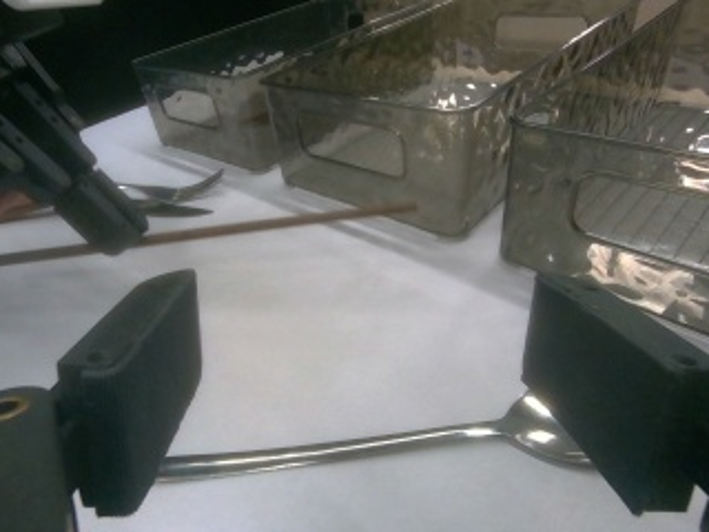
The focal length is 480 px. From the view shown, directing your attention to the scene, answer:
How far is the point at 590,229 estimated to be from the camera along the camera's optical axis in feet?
0.739

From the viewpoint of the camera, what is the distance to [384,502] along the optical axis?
0.165 m

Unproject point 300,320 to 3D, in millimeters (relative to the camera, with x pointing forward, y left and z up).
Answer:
(240, 27, -27)

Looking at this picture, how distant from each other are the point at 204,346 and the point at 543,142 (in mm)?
180

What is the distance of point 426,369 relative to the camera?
0.209 meters

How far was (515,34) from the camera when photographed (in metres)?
0.447

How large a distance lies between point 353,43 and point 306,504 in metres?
0.326

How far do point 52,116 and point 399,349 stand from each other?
21.0cm

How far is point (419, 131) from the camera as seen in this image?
0.251m

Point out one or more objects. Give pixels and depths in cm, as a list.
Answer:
- brown chopstick (227,231): 31.0 cm
- white table (315,322): 23.8 cm
- spoon (348,444): 18.3 cm

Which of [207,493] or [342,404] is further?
[342,404]

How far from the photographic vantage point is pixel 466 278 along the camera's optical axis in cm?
25.5

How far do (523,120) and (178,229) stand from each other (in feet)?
0.736

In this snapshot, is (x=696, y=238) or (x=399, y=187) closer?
(x=696, y=238)

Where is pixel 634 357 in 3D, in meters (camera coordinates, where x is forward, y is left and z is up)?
(0.076, -0.042, -0.014)

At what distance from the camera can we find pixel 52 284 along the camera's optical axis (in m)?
0.283

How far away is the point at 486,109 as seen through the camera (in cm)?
24.6

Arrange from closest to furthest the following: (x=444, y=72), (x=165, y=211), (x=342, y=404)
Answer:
(x=342, y=404)
(x=165, y=211)
(x=444, y=72)
